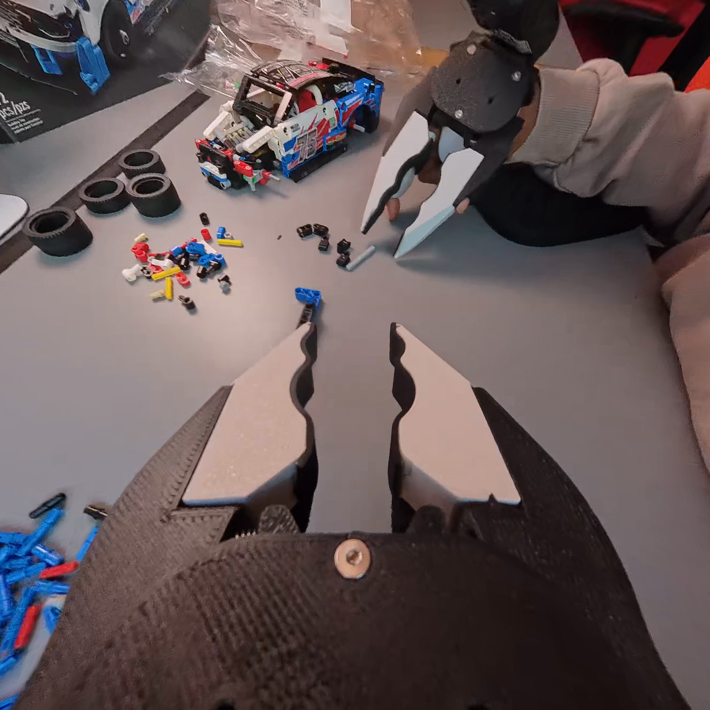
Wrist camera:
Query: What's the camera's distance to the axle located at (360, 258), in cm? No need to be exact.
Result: Around 28 cm
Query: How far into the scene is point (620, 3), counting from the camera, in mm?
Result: Around 625 mm
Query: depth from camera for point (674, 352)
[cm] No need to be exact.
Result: Around 25 cm
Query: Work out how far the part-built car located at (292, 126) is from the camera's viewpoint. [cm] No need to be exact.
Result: Around 32 cm
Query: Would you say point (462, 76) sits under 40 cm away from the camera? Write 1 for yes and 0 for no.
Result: 1
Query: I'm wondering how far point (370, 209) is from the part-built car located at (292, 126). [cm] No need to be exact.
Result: Around 15 cm
